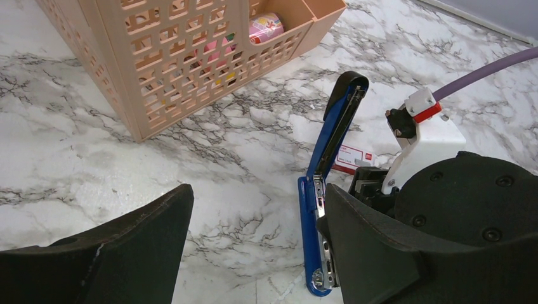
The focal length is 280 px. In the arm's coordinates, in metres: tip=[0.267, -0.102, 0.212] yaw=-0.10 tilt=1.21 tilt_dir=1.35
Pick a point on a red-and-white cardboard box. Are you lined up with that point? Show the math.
Red-and-white cardboard box: pixel (353, 158)
Spot straight below the gripper: (210, 220)
Offset right in the image ≈ 0.197 m
Offset up in the image ≈ 0.093 m
Image right, in the arm's axes = (cos(yaw), sin(yaw)) = (cos(-0.10), sin(-0.10)) = (0.995, -0.100)
Image up, in the arm's axes = (-sin(yaw), cos(yaw)) = (0.100, 0.995)
Move = offset right × image right + offset up × image up = 0.197 × (0.995, -0.100) + 0.093 × (0.100, 0.995) = (0.205, 0.073) m
New position = tip + move = (0.267, -0.102) + (0.205, 0.073) = (0.472, -0.029) m
Length of the move = √(0.205² + 0.073²) = 0.218 m
Lined up (within 0.02 m)? 0.218 ≥ 0.02, so no
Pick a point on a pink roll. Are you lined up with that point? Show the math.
Pink roll: pixel (266, 28)
Spot straight below the gripper: (210, 220)
Offset right in the image ≈ 0.049 m
Offset up in the image ≈ 0.249 m
Image right, in the arm's axes = (cos(yaw), sin(yaw)) = (cos(-0.10), sin(-0.10)) = (0.995, -0.100)
Image up, in the arm's axes = (-sin(yaw), cos(yaw)) = (0.100, 0.995)
Move = offset right × image right + offset up × image up = 0.049 × (0.995, -0.100) + 0.249 × (0.100, 0.995) = (0.074, 0.243) m
New position = tip + move = (0.267, -0.102) + (0.074, 0.243) = (0.341, 0.141) m
Length of the move = √(0.074² + 0.243²) = 0.254 m
Lined up (within 0.02 m)? 0.254 ≥ 0.02, so no
